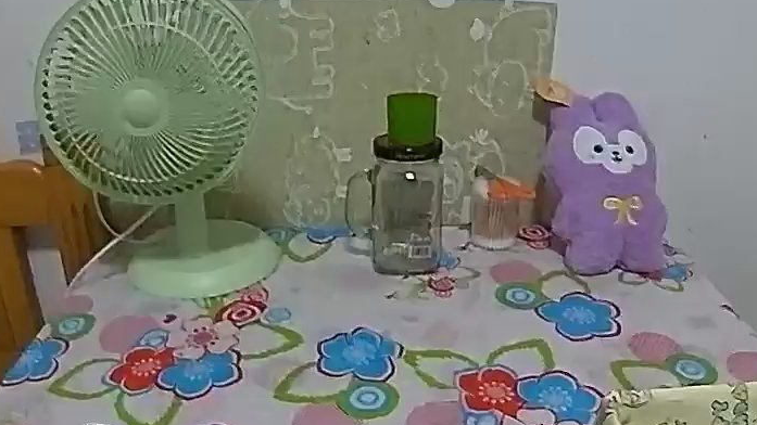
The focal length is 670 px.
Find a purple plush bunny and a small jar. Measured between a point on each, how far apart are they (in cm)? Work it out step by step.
Purple plush bunny: pixel (602, 181), depth ≈ 72.1 cm
Small jar: pixel (495, 214), depth ≈ 76.7 cm
Difference across the image ≈ 12.0 cm
Depth difference = 76.7 - 72.1 = 4.6 cm
Distance = sqrt(difference across the image^2 + depth difference^2) = sqrt(12.0^2 + 4.6^2) = 12.9 cm
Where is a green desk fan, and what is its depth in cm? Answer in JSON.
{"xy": [150, 134], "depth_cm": 55.0}
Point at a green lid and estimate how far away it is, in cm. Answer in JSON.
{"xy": [413, 119], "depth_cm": 66.9}
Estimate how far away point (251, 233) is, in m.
0.763
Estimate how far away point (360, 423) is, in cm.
49.2
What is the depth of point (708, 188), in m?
0.862
